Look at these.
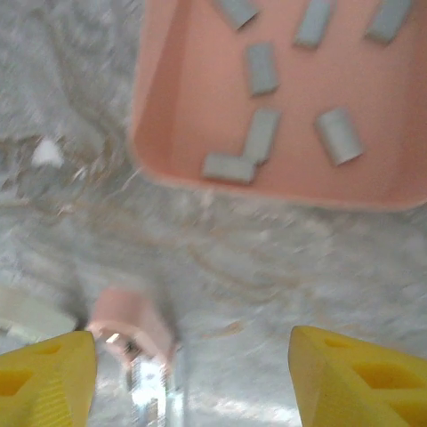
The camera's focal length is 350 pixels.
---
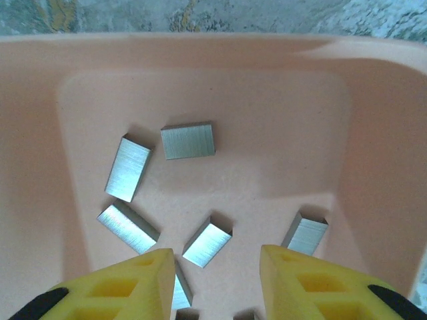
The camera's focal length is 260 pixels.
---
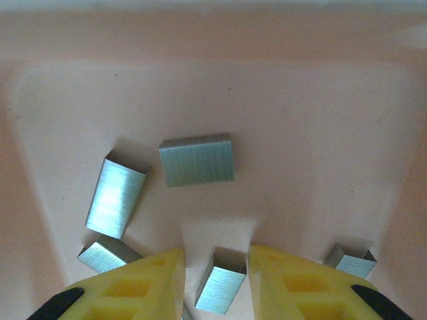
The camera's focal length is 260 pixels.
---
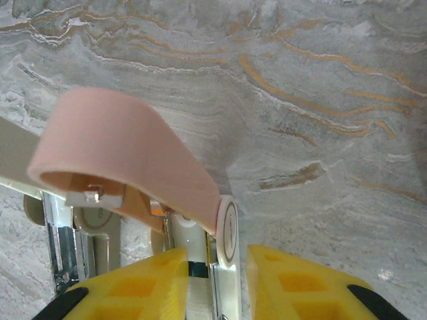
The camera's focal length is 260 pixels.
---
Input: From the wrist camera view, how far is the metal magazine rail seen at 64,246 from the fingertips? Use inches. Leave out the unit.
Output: 2.6
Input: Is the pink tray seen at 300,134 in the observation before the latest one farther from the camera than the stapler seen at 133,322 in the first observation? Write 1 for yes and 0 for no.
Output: 0
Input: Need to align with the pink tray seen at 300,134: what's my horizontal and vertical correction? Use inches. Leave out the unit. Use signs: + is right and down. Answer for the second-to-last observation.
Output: (0.9, -1.8)
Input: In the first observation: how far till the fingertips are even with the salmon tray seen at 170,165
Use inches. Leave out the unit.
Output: 4.6
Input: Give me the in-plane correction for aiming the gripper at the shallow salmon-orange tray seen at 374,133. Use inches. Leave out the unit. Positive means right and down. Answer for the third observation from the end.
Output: (2.0, -1.7)
